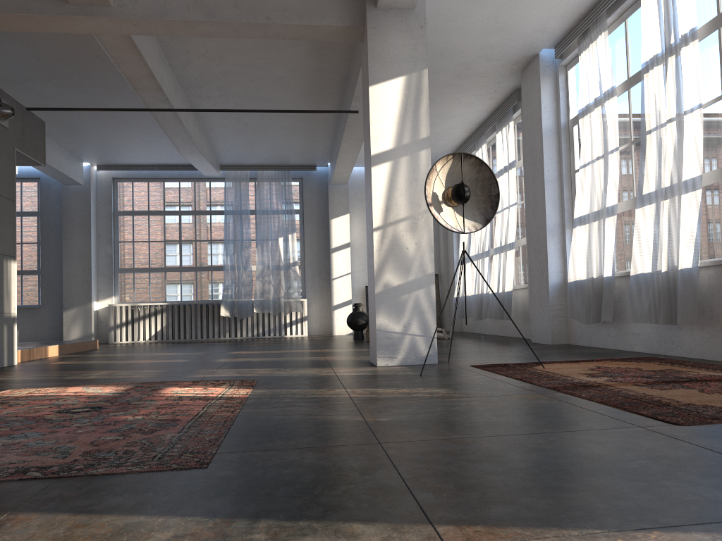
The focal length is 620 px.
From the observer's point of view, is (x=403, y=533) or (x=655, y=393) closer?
(x=403, y=533)

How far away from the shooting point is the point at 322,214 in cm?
1483

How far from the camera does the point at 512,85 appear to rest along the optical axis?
31.9ft

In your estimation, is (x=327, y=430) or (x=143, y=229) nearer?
(x=327, y=430)

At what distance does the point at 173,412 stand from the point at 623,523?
2.56 meters

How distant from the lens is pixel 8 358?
7.56 metres

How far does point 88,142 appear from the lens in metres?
12.1

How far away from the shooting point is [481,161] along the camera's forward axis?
5612 mm

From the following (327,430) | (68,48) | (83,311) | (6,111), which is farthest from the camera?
(83,311)

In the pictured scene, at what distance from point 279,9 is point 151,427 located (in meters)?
4.61

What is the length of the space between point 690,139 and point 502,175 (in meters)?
5.33

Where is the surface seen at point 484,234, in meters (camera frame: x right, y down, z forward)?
(1.84, -0.95, 11.84)

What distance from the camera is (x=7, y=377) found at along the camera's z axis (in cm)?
590

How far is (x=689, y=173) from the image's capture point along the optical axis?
5579 millimetres

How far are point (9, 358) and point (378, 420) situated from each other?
6486 millimetres

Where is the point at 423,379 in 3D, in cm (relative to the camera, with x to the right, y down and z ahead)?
(27, 71, 467)

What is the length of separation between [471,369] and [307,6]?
3.86m

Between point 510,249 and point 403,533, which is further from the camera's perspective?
point 510,249

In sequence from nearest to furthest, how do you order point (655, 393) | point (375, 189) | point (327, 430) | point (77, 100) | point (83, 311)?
point (327, 430) < point (655, 393) < point (375, 189) < point (77, 100) < point (83, 311)

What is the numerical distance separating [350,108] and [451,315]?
6786 millimetres

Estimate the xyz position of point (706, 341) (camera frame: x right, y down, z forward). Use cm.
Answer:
(282, 51, 553)

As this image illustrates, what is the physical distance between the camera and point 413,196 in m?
6.03

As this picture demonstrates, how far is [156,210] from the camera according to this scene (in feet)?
46.8
